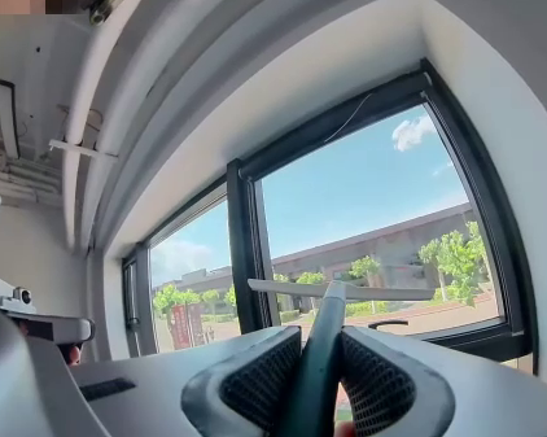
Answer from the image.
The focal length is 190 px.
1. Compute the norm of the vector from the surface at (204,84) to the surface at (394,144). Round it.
84 cm.
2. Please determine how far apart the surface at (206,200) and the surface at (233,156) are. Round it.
41 cm.
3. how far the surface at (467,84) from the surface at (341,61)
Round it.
38 cm.
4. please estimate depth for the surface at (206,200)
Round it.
125 cm.
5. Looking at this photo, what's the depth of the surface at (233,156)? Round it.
95 cm.
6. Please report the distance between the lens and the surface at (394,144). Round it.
57 cm.
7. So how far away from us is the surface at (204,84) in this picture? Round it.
80 cm.
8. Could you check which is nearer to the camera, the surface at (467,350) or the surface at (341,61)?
The surface at (467,350).
